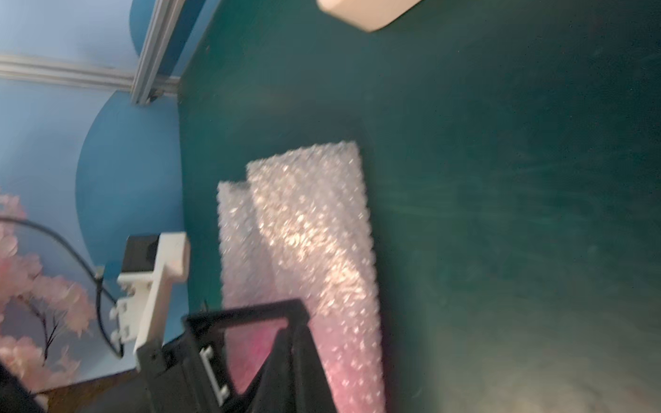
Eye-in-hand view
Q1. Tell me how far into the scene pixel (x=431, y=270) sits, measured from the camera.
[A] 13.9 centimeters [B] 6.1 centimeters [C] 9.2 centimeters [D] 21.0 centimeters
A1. [D] 21.0 centimeters

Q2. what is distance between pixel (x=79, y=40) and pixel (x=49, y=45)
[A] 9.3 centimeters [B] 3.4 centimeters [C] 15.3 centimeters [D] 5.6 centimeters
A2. [D] 5.6 centimeters

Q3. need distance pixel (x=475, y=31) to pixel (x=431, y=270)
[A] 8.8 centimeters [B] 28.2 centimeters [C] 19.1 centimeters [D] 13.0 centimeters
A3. [D] 13.0 centimeters

